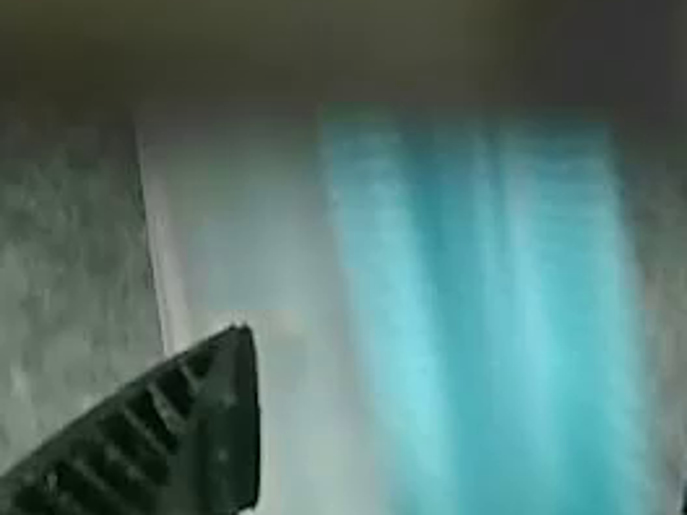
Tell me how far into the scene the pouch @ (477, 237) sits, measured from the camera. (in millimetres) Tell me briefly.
The pouch @ (477, 237) sits about 209 mm away.
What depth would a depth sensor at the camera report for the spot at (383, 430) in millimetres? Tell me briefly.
About 213 mm from the camera.
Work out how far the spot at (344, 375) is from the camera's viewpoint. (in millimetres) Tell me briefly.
It's about 211 mm away.
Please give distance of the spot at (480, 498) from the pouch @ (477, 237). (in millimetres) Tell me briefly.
About 48 mm.
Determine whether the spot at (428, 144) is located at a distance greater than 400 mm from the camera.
no
